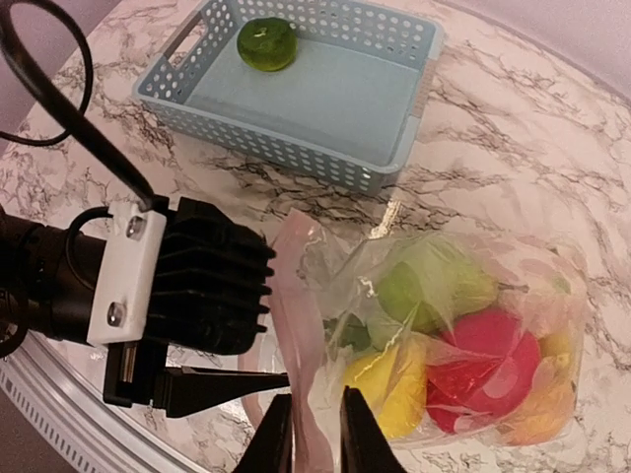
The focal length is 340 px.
The depth of the spot at x=511, y=104 is 369 mm.
The difference in camera distance, the spot at x=67, y=64 minus the spot at x=159, y=375, is 336 mm.
Looking at the spot at x=148, y=238 and the spot at x=178, y=398, the one further back is the spot at x=178, y=398.
From where the picture was taken, the spot at x=181, y=404 is about 131 mm away.
Measured from the camera, the spot at x=491, y=23 is 414 mm away.
distance from the spot at x=181, y=404 to the spot at x=491, y=23 is roughly 608 mm
